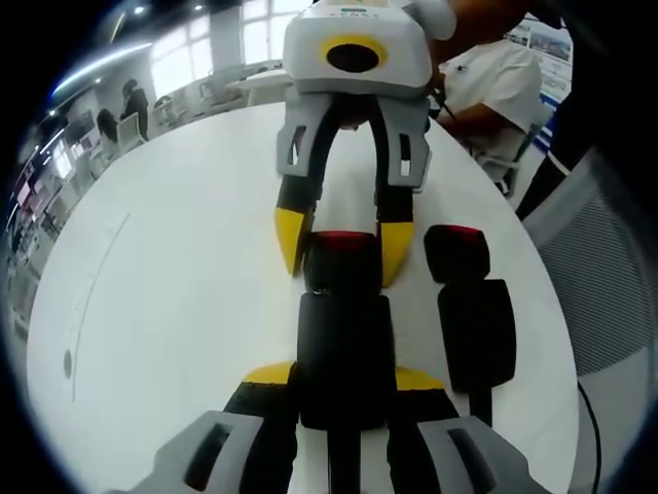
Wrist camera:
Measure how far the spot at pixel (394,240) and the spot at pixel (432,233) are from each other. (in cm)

Best guess: 4.6 centimeters.

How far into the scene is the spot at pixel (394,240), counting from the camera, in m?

Estimated at 0.139 meters.

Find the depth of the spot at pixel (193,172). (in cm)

Somewhere near 25.8 centimeters.

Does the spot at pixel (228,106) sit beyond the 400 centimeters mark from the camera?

Nope.

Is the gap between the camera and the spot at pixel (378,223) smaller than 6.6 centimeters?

Nope.

